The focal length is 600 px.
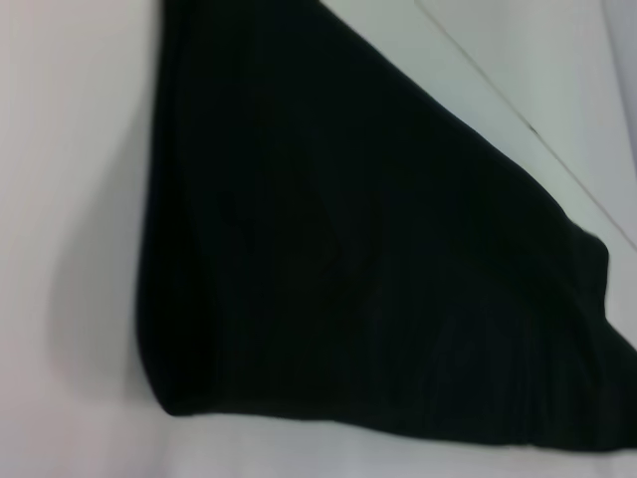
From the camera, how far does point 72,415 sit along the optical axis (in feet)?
0.549

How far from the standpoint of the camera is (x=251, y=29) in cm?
25.7

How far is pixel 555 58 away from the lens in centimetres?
69.7

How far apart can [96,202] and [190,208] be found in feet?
0.111

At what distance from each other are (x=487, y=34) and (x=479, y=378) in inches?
12.36

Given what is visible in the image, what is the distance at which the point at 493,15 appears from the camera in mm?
549

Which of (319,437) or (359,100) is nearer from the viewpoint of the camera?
(319,437)

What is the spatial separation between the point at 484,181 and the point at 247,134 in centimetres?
23.0

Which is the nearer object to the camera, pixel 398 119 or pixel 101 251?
pixel 101 251

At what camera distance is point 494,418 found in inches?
14.08

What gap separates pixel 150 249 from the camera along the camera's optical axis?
0.653ft

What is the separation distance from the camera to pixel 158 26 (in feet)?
0.738

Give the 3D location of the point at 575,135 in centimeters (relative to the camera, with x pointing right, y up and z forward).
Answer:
(29.7, 11.9, 68.9)

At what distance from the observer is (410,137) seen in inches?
13.79

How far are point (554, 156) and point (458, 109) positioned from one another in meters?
0.220

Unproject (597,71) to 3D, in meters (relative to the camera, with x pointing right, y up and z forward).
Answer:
(0.410, 0.245, 0.878)

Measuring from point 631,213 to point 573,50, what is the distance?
0.240 metres

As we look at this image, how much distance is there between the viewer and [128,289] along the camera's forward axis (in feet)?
0.623

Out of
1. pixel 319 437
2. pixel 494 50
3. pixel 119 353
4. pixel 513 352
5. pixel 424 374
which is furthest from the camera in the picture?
pixel 494 50

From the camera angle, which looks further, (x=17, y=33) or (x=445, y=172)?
(x=445, y=172)

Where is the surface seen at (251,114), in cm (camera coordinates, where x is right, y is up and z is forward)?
(-2.4, 5.2, 24.6)

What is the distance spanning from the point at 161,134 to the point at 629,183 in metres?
0.847

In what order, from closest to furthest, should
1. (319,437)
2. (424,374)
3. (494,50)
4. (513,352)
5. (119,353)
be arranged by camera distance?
(119,353), (319,437), (424,374), (513,352), (494,50)
